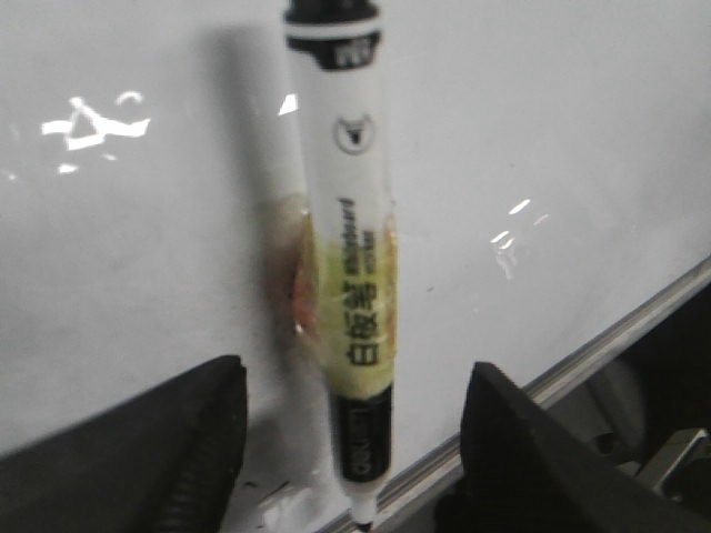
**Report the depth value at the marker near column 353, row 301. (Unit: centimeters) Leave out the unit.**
10.0

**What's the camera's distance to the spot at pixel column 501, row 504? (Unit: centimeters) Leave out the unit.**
9.2

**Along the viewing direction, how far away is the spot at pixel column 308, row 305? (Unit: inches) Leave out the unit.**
4.7

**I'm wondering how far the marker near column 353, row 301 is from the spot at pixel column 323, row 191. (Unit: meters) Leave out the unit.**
0.022

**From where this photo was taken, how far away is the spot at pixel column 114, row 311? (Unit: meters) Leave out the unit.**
0.108

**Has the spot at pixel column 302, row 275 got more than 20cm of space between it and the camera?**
nope

